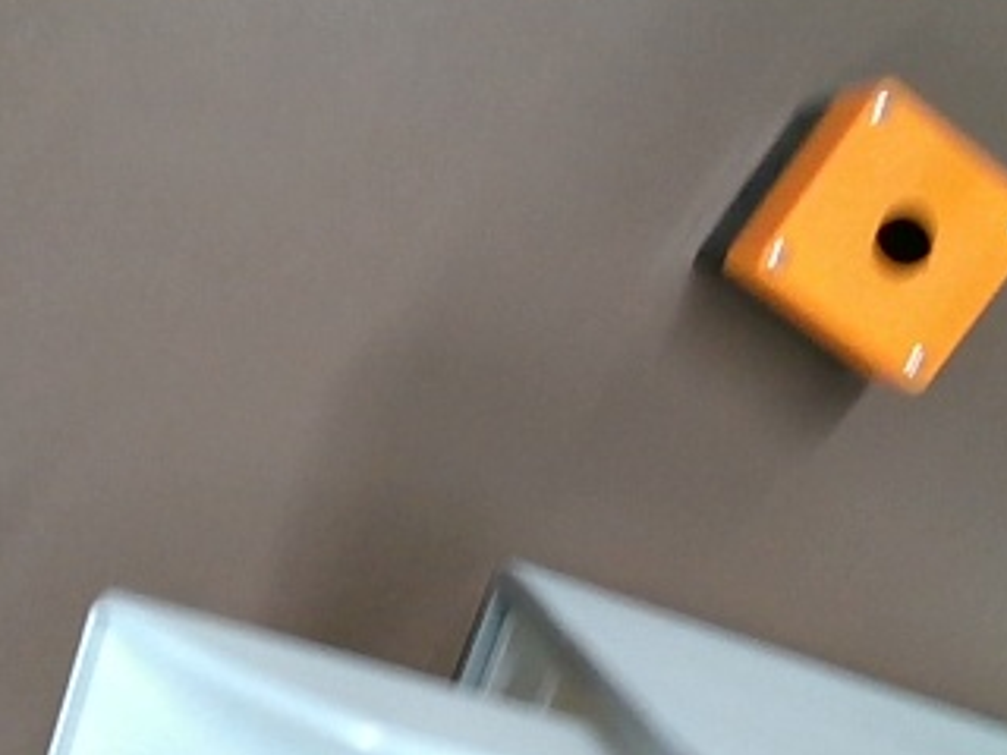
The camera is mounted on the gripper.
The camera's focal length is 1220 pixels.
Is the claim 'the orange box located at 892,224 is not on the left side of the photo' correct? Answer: yes
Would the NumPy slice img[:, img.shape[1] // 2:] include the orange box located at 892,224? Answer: yes
